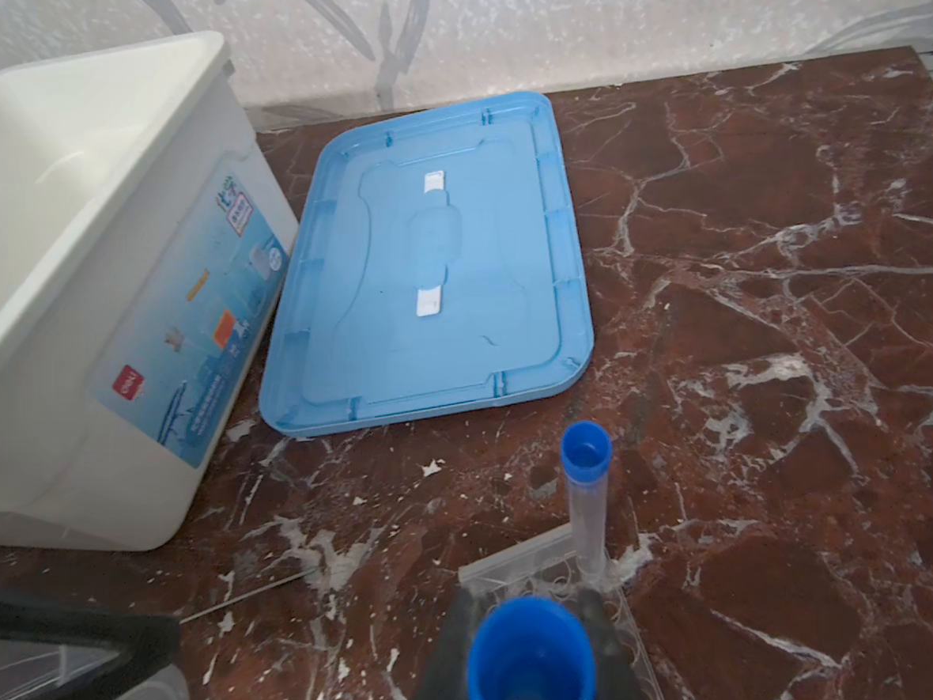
Query: For a viewer looking at a mirror reflection of this photo, which item sits on the right-hand side, the blue cap at [583, 444] or the blue lid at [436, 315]?
Result: the blue lid
Query: Which would be the incorrect pick if the instruction was 'take the one on the left in this view', the blue lid or the blue cap at [583, 444]?
Result: the blue cap
Query: To tow the white bin at [51, 259] toward the nearer side edge of the picture, do you pull it right?
Result: no
Query: Tearing strips off a print of this image starting at its top, which of the blue lid or the blue cap at [583, 444] is torn away first?
Result: the blue lid
Query: Would the blue lid lead if the blue cap at [583, 444] and the blue lid got reeled in toward the camera together?
Result: no
